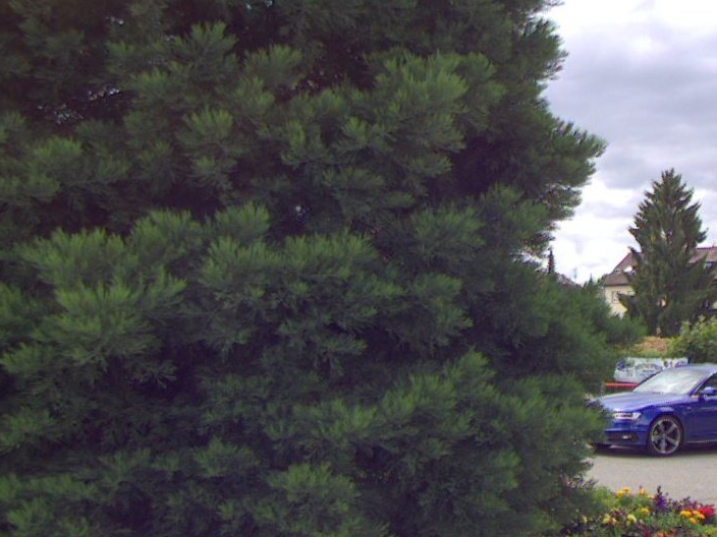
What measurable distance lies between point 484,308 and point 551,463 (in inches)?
41.8

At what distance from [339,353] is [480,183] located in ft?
4.03

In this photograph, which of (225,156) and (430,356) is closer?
(225,156)

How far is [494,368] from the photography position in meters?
5.63

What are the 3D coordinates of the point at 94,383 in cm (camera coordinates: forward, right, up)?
(479, -125, -53)

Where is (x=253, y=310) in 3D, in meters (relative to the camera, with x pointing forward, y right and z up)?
(4.71, -0.49, -0.19)

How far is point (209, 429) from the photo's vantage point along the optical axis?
4.61 meters

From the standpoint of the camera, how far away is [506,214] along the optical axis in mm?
5322

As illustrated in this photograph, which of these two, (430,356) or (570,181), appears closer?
(430,356)

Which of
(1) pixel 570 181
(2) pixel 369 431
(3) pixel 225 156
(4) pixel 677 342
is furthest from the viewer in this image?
(4) pixel 677 342

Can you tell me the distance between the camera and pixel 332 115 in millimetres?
4871

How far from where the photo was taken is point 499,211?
535cm

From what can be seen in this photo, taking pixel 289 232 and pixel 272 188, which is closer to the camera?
pixel 289 232

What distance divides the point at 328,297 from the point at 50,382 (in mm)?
1304

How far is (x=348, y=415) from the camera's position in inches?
170

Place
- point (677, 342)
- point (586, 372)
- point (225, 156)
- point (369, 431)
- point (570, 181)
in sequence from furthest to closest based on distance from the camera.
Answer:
point (677, 342)
point (570, 181)
point (586, 372)
point (225, 156)
point (369, 431)

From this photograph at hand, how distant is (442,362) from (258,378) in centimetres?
88

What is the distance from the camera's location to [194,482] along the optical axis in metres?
4.53

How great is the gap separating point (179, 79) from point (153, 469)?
5.90 ft

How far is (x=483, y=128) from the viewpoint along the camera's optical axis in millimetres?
6179

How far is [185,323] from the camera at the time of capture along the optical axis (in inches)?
191

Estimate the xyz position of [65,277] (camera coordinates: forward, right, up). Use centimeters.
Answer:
(420, -120, -4)

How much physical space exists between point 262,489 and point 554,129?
2998 mm
